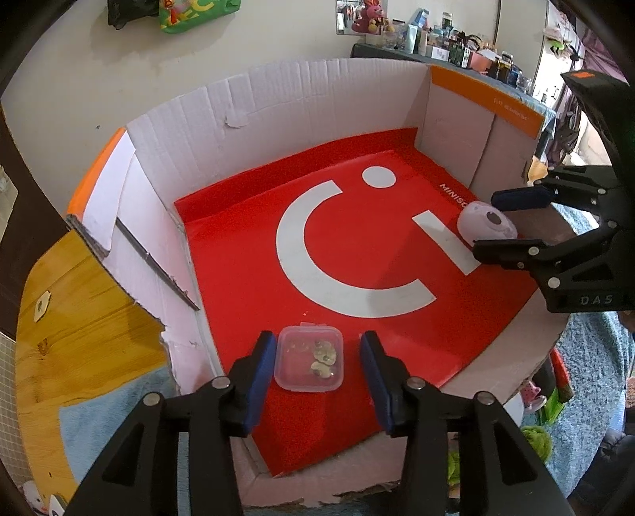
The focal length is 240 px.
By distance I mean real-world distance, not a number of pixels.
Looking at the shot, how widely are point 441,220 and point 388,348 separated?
4.74 inches

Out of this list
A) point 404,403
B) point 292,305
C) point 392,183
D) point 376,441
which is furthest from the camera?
point 392,183

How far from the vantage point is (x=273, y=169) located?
204mm

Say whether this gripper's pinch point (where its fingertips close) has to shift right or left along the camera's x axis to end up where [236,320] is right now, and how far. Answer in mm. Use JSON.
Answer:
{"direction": "left", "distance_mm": 53}

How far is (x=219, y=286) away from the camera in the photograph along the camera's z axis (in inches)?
6.46

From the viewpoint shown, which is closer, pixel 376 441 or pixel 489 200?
pixel 376 441

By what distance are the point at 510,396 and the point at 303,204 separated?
215mm

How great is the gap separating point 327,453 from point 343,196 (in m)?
0.191

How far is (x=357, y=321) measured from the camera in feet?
0.480

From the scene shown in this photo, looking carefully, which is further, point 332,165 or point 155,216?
point 332,165

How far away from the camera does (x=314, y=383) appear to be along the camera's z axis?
0.120 meters

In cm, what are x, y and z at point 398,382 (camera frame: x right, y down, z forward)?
(2.9, 4.1, 8.0)

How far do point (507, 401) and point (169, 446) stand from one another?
17.7 centimetres

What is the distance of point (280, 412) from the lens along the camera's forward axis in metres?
0.117

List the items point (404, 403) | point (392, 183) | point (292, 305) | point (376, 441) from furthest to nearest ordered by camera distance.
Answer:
point (392, 183) → point (292, 305) → point (376, 441) → point (404, 403)

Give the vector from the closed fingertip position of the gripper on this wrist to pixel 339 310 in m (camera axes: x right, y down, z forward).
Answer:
(0.014, -0.009, 0.021)

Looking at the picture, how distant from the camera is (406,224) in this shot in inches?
7.28

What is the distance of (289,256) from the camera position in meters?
0.175

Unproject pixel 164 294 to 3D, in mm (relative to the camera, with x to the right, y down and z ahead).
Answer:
(-87, 14, 118)

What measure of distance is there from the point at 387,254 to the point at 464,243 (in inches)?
2.71

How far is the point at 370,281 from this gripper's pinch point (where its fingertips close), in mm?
54

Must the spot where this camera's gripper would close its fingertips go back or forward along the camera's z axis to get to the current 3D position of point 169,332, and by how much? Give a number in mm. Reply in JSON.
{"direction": "back", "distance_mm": 28}

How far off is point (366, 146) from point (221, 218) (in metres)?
0.161

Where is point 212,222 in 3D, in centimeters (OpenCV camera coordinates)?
(-9.3, -4.1, 19.8)

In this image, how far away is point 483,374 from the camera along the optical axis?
0.379 ft

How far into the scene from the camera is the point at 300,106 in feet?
0.578
